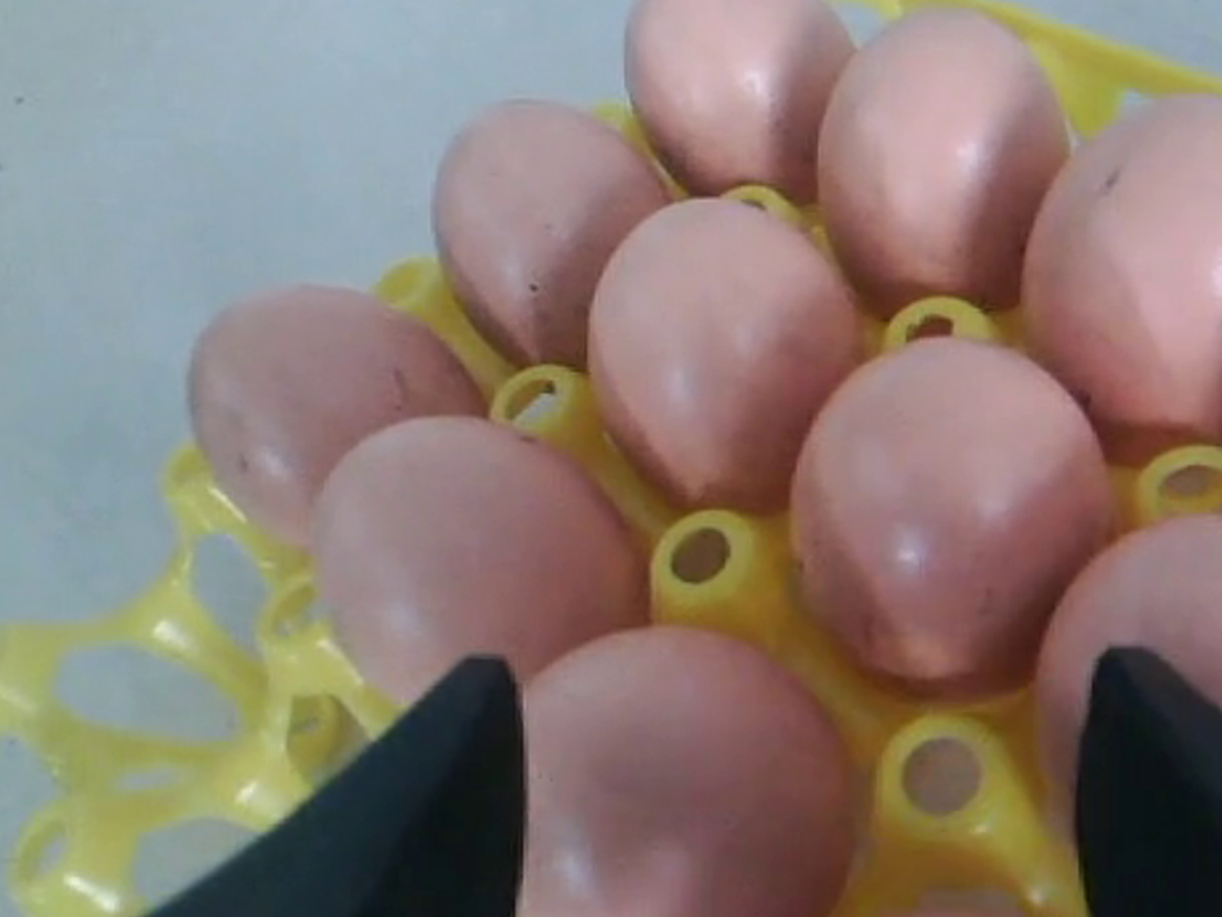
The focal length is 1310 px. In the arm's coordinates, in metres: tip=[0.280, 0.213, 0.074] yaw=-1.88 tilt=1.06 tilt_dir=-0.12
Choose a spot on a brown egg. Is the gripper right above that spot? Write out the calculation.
Brown egg: pixel (944, 144)
Spot straight below the gripper: (895, 880)
Gap right in the image ≈ 0.016 m
Gap up in the image ≈ 0.101 m
Image right, in the arm's axes = (cos(yaw), sin(yaw)) = (cos(-1.88), sin(-1.88)) = (-0.304, -0.953)
Image up, in the arm's axes = (-sin(yaw), cos(yaw)) = (0.953, -0.304)
Move = gap right × image right + gap up × image up = 0.016 × (-0.304, -0.953) + 0.101 × (0.953, -0.304) = (0.091, -0.046) m
New position = tip + move = (0.280, 0.213) + (0.091, -0.046) = (0.371, 0.167) m
Length of the move = √(0.091² + (-0.046)²) = 0.102 m
Lined up (within 0.02 m)? 0.102 ≥ 0.02, so no
